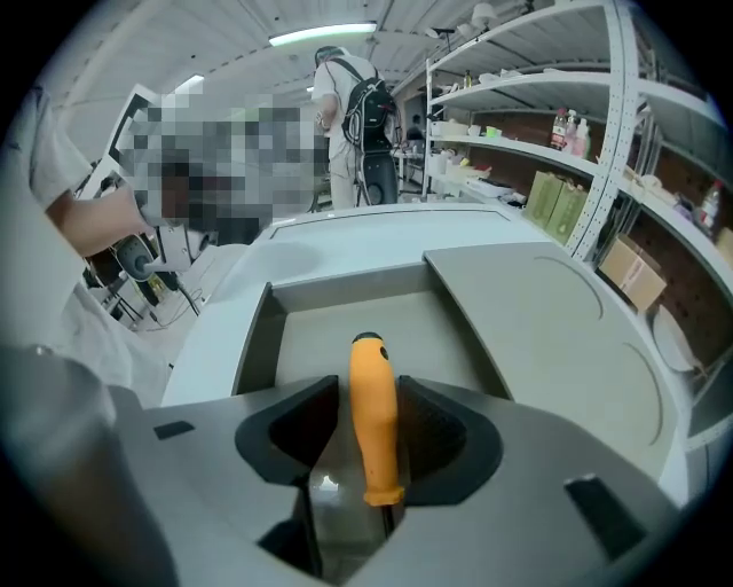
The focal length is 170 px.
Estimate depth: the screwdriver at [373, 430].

8.0 centimetres

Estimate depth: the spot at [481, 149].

147.6 centimetres

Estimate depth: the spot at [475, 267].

11.9 centimetres

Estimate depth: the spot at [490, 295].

9.9 centimetres

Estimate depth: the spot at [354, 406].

9.3 centimetres

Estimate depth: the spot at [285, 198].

12.0 centimetres

